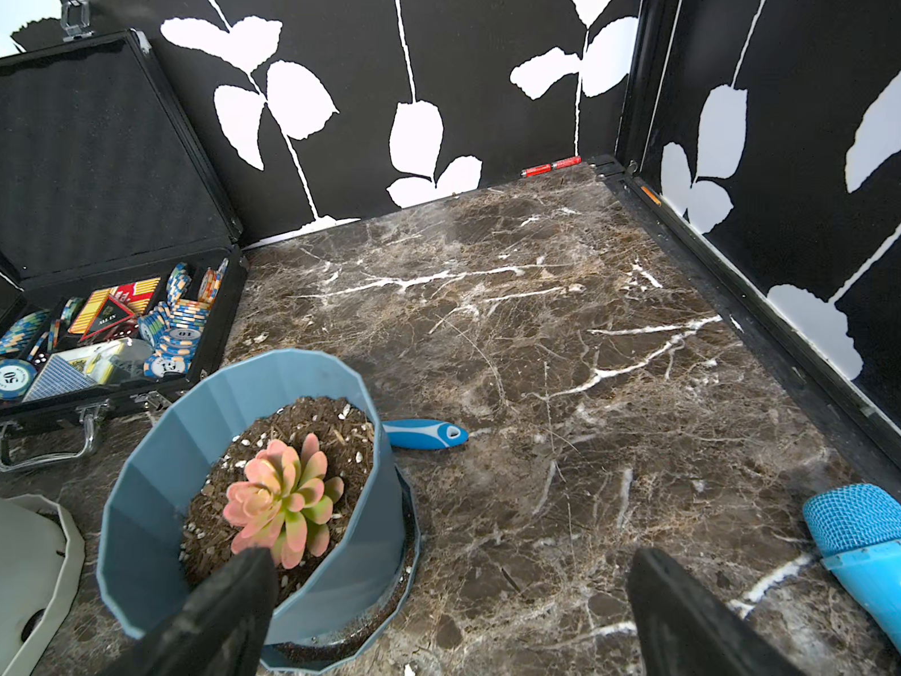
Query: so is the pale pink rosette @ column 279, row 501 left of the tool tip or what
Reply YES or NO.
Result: YES.
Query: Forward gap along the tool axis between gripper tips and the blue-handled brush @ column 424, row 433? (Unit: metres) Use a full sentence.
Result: Projected onto the approach axis, the distance from the fingertips to the blue-handled brush @ column 424, row 433 comes to 0.184 m.
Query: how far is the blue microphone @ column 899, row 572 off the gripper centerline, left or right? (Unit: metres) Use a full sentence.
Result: Lining my fingers up with the blue microphone @ column 899, row 572 takes a sideways move of 0.224 m to the right.
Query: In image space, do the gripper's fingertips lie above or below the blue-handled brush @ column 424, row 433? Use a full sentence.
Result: In the picture, the gripper's fingertips are below the blue-handled brush @ column 424, row 433.
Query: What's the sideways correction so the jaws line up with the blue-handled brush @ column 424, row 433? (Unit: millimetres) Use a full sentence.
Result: The off-center distance of the blue-handled brush @ column 424, row 433 from the gripper centerline is 20 mm to the left.
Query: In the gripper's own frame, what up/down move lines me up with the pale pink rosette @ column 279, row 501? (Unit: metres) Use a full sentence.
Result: In the tool frame, the vertical correction needed to align with the pale pink rosette @ column 279, row 501 is 0.067 m down.
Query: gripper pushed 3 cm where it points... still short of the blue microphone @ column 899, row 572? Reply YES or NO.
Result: YES.
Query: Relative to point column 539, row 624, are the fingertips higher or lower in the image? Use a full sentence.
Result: The fingertips are higher in the image.
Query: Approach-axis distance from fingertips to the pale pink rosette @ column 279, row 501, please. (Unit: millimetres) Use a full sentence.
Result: Along the tool axis, the pale pink rosette @ column 279, row 501 sits beyond the tool tip by 79 mm.
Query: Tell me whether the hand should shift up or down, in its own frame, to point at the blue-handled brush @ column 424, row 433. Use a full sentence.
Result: To aim directly at the blue-handled brush @ column 424, row 433, the end effector must shift, in its own frame, down.
